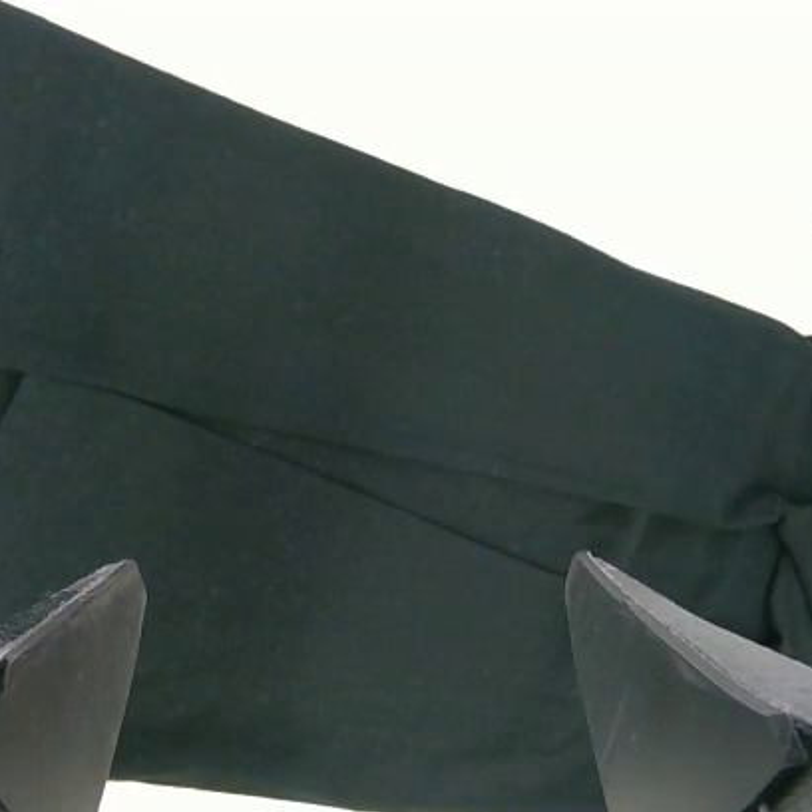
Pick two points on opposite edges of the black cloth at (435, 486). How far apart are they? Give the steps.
Real size ≈ 27.6 cm
Edge pixels: (321, 800), (532, 223)
Apparent size = √((532 - 321)² + (800 - 223)²) = 614 px
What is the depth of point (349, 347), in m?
0.33
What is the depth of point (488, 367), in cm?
35.3
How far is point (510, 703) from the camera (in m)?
0.38
